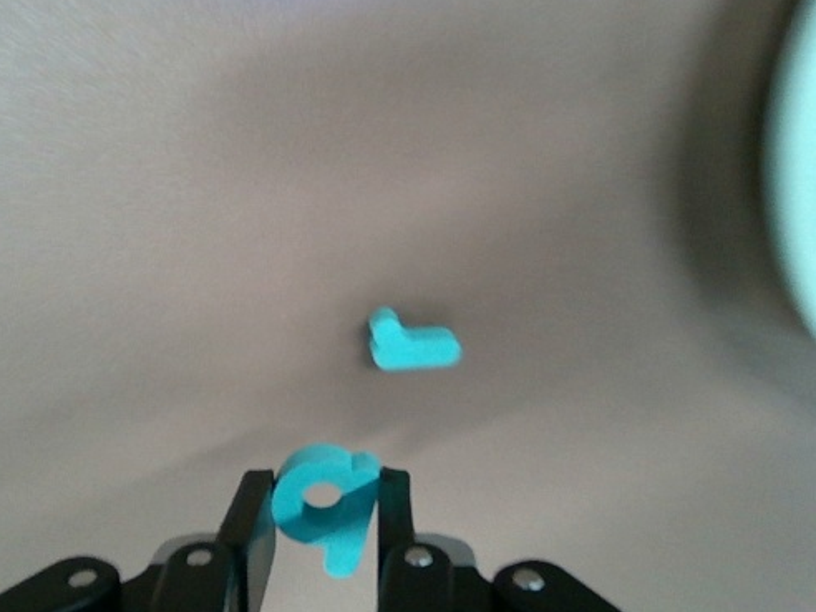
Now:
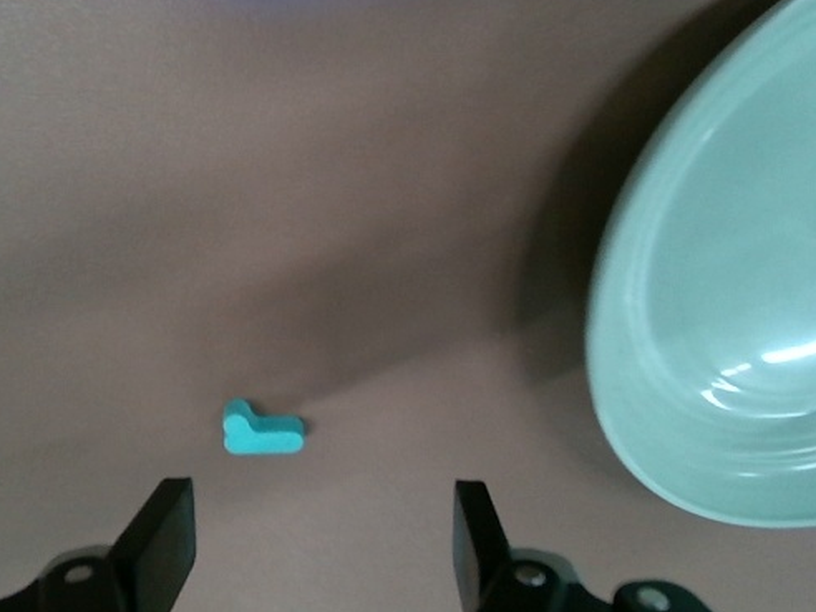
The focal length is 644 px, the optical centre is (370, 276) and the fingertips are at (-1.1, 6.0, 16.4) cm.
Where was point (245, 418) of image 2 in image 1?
[396, 324]
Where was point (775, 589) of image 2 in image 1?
out of view
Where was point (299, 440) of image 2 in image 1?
[455, 348]
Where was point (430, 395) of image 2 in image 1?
[588, 290]
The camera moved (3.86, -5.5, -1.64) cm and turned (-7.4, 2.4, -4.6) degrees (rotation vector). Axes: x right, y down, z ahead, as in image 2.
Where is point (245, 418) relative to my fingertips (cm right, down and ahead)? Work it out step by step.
In image 1: (396, 324)
Lens distortion: small
Corrected for the turn = (396, 324) rotated by (7.4, -2.4, 4.6) degrees = (368, 242)
Parallax in y = 242 − 418 = -176 px
Pixels from centre = 242 − 276 = -34 px
Depth = (focal length × move down − pixels from centre × move ahead) / parallax = (644 × (-5.5) − (-34) × (-1.64)) / (-176) = (-3542 − 55.76) / (-176) = -3597.76 / (-176) = 20.4 cm
Right of the camera = (x − centre x) × depth / focal length = (245 − 370) × 20.4 / 644 = -4.0 cm
Down from the camera = (y − centre y) × depth / focal length = (418 − 276) × 20.4 / 644 = 4.5 cm
From the fingertips = (right, down, depth) − fingertips = (-4.0, 4.5, 20.4) − (-1.1, 6.0, 16.4) = (-2.9, -1.5, 4.0) cm
Between the fingers? no
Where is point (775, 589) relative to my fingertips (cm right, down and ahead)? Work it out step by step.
In image 1: out of view, so can't triangulate
Depth ≈ 28.5 cm
Right of the camera ≈ 18.2 cm
Down from the camera ≈ 14.1 cm
From the fingertips = (right, down, depth) − fingertips = (18.2, 14.1, 28.5) − (-1.1, 6.0, 16.4) = (19.3, 8.1, 12.1) cm
Between the fingers? no
